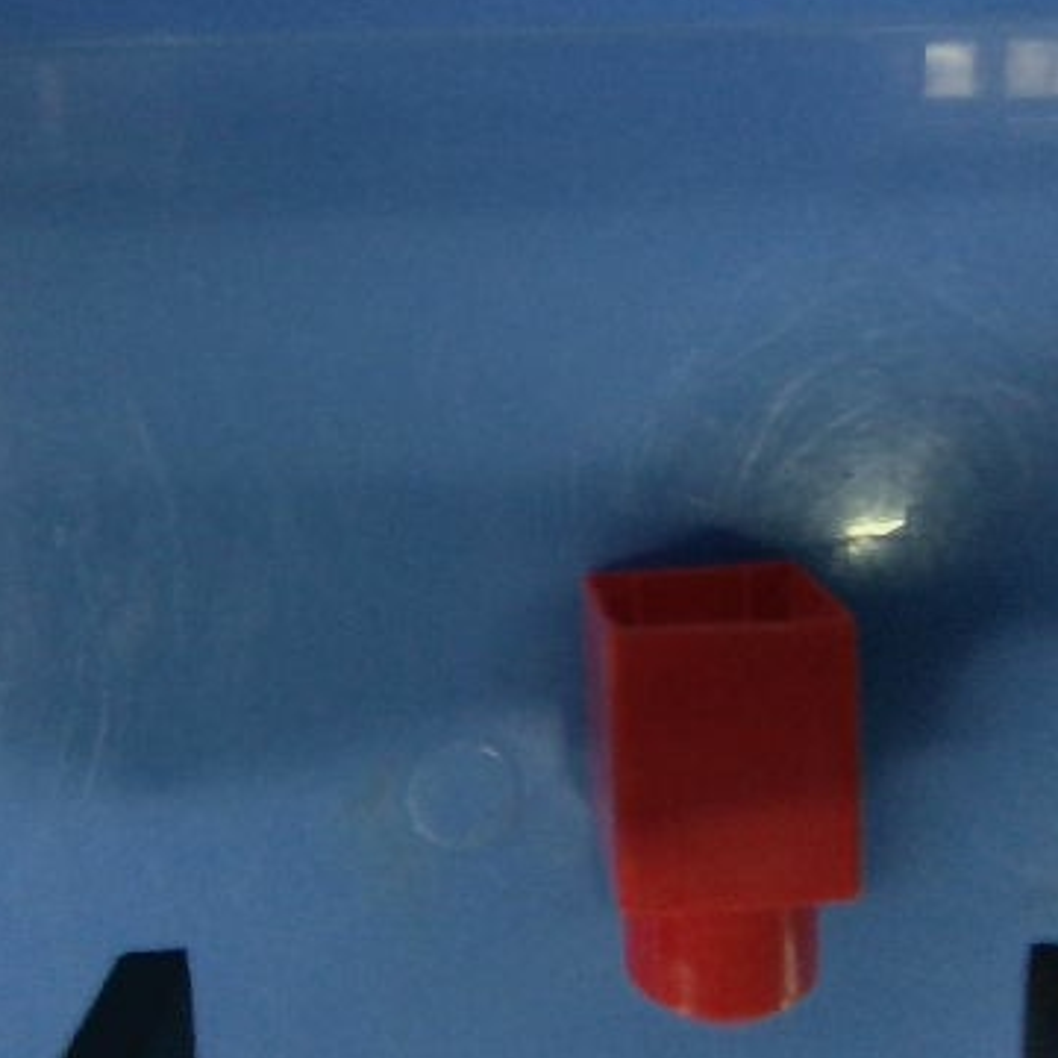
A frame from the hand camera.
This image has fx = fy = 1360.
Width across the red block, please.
about 3.3 cm

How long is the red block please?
about 6.0 cm

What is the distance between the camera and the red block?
about 16.9 cm

